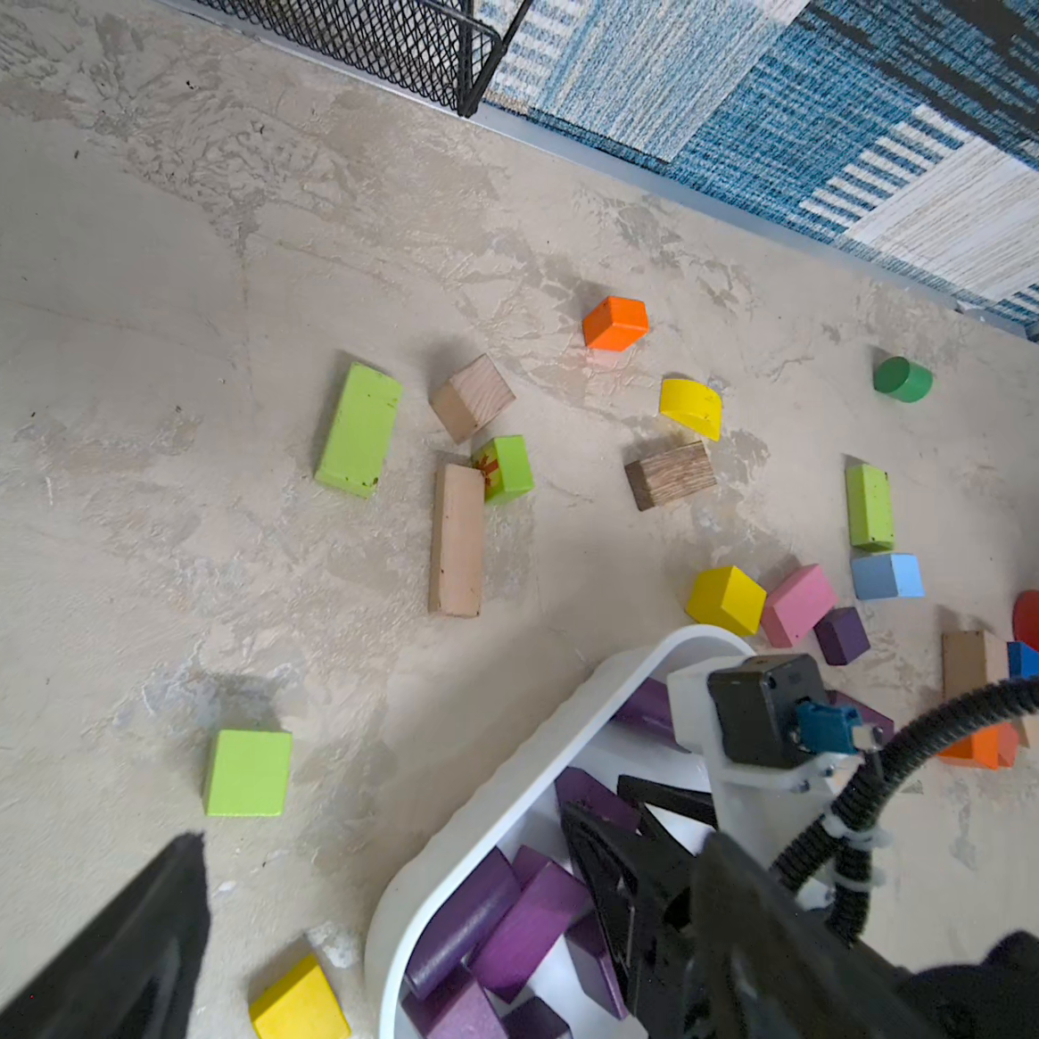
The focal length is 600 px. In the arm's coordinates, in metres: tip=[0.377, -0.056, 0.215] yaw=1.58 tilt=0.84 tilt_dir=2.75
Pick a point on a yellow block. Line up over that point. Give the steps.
Yellow block: pixel (729, 599)
Spot straight below the gripper: (292, 768)
Offset right in the image ≈ 0.249 m
Offset up in the image ≈ 0.077 m
Image right, in the arm's axes = (cos(yaw), sin(yaw)) = (cos(1.58), sin(1.58)) = (-0.009, 1.000)
Image up, in the arm's axes = (-sin(yaw), cos(yaw)) = (-1.000, -0.009)
Move = offset right * image right + offset up * image up = 0.249 * (-0.009, 1.000) + 0.077 * (-1.000, -0.009) = (-0.079, 0.248) m
Goal = tip + move = (0.377, -0.056) + (-0.079, 0.248) = (0.298, 0.192) m
Distance to move = sqrt((-0.079)^2 + 0.248^2) = 0.260 m
Already lined up (within 0.02 m)? 0.260 >= 0.02, so no
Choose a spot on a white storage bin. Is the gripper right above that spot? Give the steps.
White storage bin: pixel (510, 815)
Spot straight below the gripper: (292, 768)
Offset right in the image ≈ 0.082 m
Offset up in the image ≈ -0.018 m
Image right, in the arm's axes = (cos(yaw), sin(yaw)) = (cos(1.58), sin(1.58)) = (-0.009, 1.000)
Image up, in the arm's axes = (-sin(yaw), cos(yaw)) = (-1.000, -0.009)
Move = offset right * image right + offset up * image up = 0.082 * (-0.009, 1.000) + (-0.018) * (-1.000, -0.009) = (0.017, 0.082) m
Goal = tip + move = (0.377, -0.056) + (0.017, 0.082) = (0.394, 0.026) m
Distance to move = sqrt(0.017^2 + 0.082^2) = 0.084 m
Lined up (within 0.02 m)? 0.084 >= 0.02, so no
